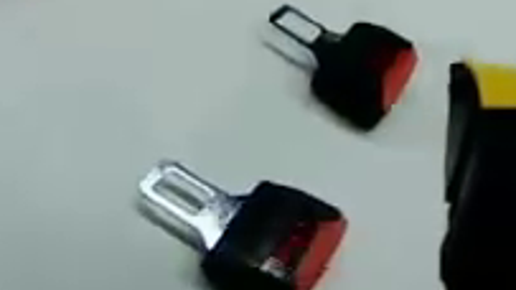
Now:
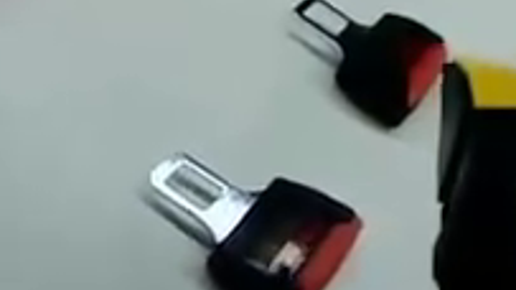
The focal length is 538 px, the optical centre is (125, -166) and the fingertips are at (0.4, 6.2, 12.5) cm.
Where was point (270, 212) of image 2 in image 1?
[259, 214]
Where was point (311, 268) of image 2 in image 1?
[302, 266]
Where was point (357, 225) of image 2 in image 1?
[342, 224]
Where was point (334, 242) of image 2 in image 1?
[321, 242]
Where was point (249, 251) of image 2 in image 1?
[245, 251]
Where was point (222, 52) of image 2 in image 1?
[199, 60]
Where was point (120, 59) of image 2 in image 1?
[100, 69]
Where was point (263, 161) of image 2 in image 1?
[242, 166]
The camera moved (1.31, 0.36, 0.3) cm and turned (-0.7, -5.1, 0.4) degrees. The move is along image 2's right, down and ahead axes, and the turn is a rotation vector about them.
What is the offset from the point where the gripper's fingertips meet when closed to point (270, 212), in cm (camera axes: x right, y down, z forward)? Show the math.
Match in image 1: (259, 214)
Lens distortion: noticeable, but triangulation still works here
Corrected for the turn = (259, 214) rotated by (0.7, 5.1, -0.4) degrees = (312, 213)
Shift in x = 312 − 270 = 42 px
Pixels from centre = 312 − 125 = 187 px
Depth = (focal length × move right − pixels from centre × move ahead) / shift = (538 × 1.31 − 187 × 0.3) / 42 = (704.78 − 56.1) / 42 = 648.68 / 42 = 15.4 cm
Right of the camera ≈ 5.3 cm
Down from the camera ≈ 13.7 cm
From the fingertips = (right, down, depth) − fingertips = (5.3, 13.7, 15.4) − (0.4, 6.2, 12.5) = (4.9, 7.5, 2.9) cm
Between the fingers? no
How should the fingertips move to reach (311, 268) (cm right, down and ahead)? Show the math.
Match in image 1: (302, 266)
Lens distortion: noticeable, but triangulation still works here
Corrected for the turn = (302, 266) rotated by (0.7, 5.1, -0.4) degrees = (358, 268)
Shift in x = 358 − 311 = 47 px
Pixels from centre = 358 − 125 = 233 px
Depth = (focal length × move right − pixels from centre × move ahead) / shift = (538 × 1.31 − 233 × 0.3) / 47 = (704.78 − 69.9) / 47 = 634.88 / 47 = 13.5 cm
Right of the camera ≈ 6.6 cm
Down from the camera ≈ 15.3 cm
From the fingertips = (right, down, depth) − fingertips = (6.6, 15.3, 13.5) − (0.4, 6.2, 12.5) = (6.2, 9.1, 1.0) cm
Between the fingers? no
